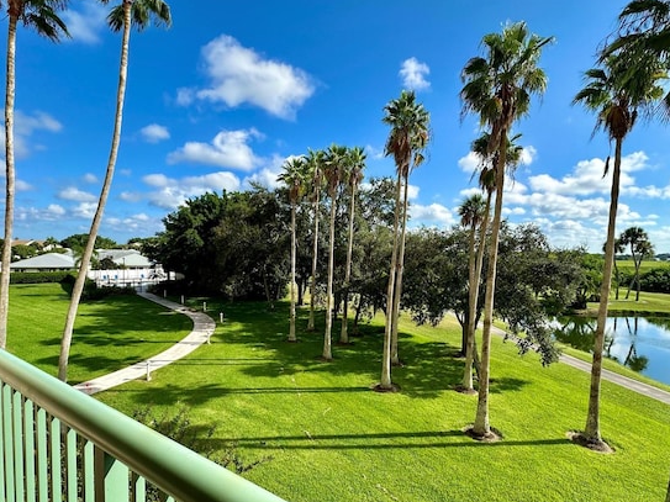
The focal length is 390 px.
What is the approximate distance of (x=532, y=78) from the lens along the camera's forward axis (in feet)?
36.1

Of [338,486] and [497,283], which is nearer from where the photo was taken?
[338,486]

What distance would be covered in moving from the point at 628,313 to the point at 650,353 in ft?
68.7

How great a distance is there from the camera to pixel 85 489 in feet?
3.60

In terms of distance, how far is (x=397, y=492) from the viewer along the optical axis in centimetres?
886

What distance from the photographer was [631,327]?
42348 millimetres

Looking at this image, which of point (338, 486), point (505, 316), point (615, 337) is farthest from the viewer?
point (615, 337)

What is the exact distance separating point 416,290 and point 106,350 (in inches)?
615

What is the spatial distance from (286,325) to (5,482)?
25540 millimetres

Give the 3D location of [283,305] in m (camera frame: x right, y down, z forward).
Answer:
(-4.80, 5.07, 35.52)

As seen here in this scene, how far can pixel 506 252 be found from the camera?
18883 mm

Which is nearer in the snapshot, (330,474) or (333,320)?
(330,474)

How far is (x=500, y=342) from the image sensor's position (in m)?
27.6

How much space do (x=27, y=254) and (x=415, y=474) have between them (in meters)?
82.5

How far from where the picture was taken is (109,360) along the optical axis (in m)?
17.3

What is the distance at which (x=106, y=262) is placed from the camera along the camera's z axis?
61.4 m

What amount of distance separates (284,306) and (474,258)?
70.6 ft

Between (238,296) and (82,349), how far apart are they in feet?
63.1

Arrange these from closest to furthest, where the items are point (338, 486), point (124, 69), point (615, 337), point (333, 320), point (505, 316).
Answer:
1. point (338, 486)
2. point (124, 69)
3. point (505, 316)
4. point (333, 320)
5. point (615, 337)

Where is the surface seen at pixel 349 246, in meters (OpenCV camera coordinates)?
(0.82, -0.24, 21.43)

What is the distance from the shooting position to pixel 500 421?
13170 mm

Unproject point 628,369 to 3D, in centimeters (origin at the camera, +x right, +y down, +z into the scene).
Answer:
(1890, 766, 2464)

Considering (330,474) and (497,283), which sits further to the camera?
(497,283)
